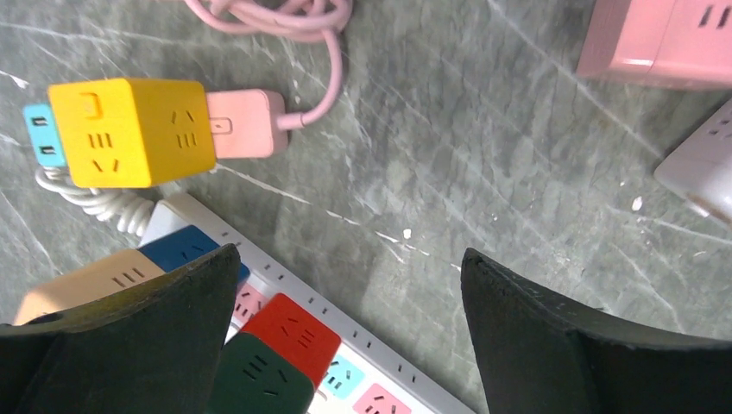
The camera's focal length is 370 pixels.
Operator: Right or left — which way should the gripper go to line up with the yellow cube @ [133, 124]?
Robot: left
Operator: Is the gap between the gripper fingertips and the pink plug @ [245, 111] at most 4 inches, measured in a straight line?
Robot: No.
Operator: Would the fingertips move past the yellow cube @ [133, 124] with the gripper advancing 1 inch?
Robot: No.
